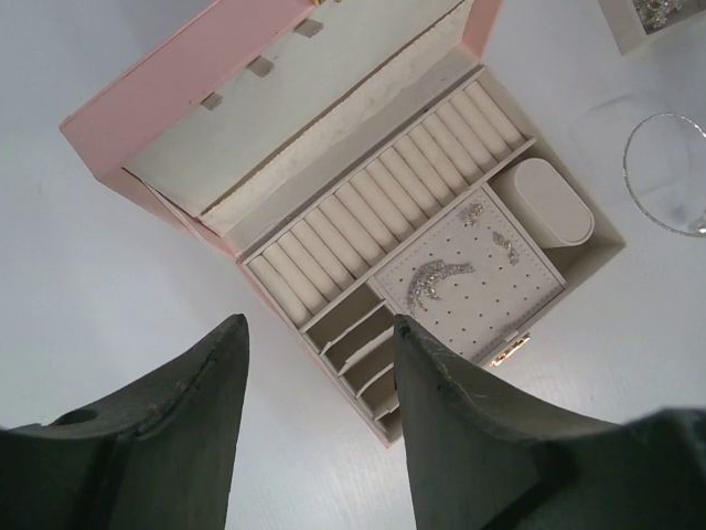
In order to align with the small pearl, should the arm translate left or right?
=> Right
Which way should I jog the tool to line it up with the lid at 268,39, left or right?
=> Left
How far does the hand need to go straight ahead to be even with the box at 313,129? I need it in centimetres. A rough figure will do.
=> 17 cm
